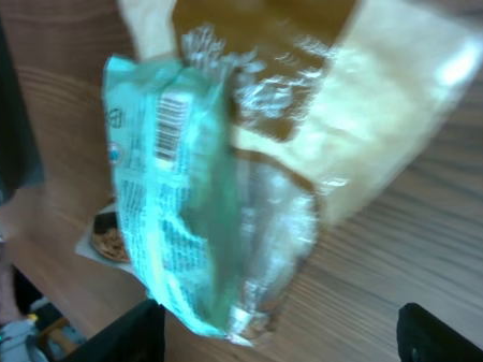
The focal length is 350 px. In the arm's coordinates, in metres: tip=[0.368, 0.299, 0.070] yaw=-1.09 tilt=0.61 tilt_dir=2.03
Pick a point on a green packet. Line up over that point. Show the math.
Green packet: pixel (172, 160)
Going straight down, the gripper lands at: (390, 213)
Gap right in the image ≈ -0.070 m
Gap up in the image ≈ 0.026 m
Image right, in the arm's axes = (cos(yaw), sin(yaw)) = (cos(-1.09), sin(-1.09)) = (0.462, -0.887)
Image up, in the arm's axes = (-sin(yaw), cos(yaw)) = (0.887, 0.462)
Move = gap right * image right + gap up * image up = -0.070 * (0.462, -0.887) + 0.026 * (0.887, 0.462) = (-0.009, 0.074) m
Target = tip + move = (0.368, 0.299) + (-0.009, 0.074) = (0.359, 0.373) m
Distance to move = sqrt((-0.009)^2 + 0.074^2) = 0.075 m
Lined up already (within 0.02 m)? 0.075 >= 0.02, so no
